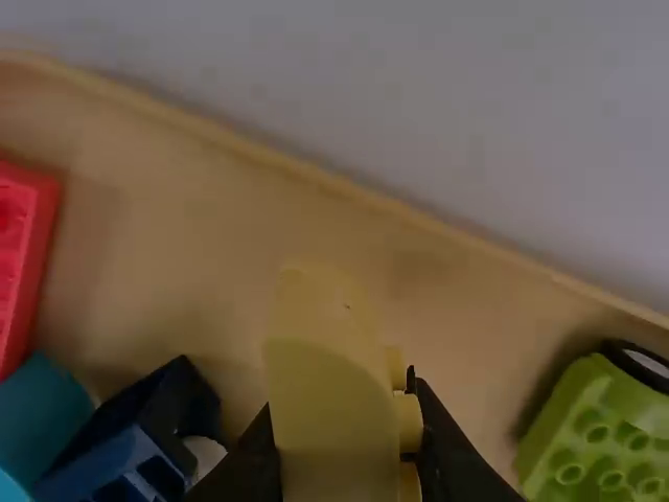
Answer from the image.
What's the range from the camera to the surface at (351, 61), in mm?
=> 102 mm.
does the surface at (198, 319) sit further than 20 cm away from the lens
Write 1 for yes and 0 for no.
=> 0
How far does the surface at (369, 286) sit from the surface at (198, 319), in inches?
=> I get 2 in.
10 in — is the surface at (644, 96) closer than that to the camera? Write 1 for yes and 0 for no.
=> 1
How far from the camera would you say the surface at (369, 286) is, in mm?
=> It's about 123 mm away.
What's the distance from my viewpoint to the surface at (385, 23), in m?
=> 0.10 m or so.
